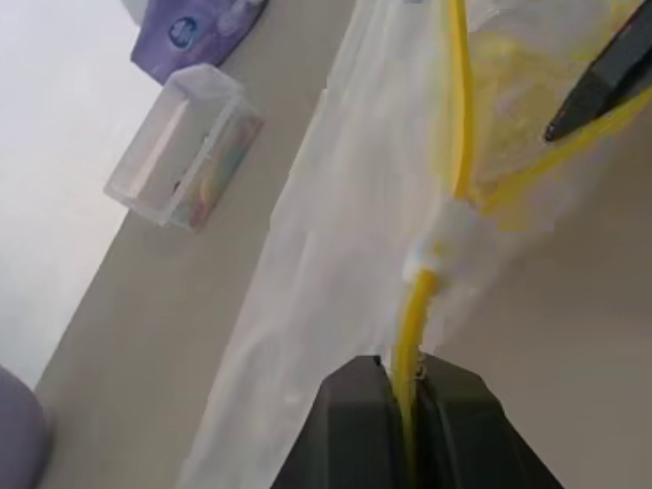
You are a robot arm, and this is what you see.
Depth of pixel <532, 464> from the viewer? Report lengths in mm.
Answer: 69 mm
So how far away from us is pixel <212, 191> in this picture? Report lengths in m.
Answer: 0.449 m
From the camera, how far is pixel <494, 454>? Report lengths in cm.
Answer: 6.9 cm
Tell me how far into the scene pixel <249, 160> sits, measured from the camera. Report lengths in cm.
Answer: 44.0 cm
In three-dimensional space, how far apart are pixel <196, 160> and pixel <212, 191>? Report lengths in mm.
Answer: 21 mm
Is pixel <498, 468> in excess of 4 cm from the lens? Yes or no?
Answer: Yes
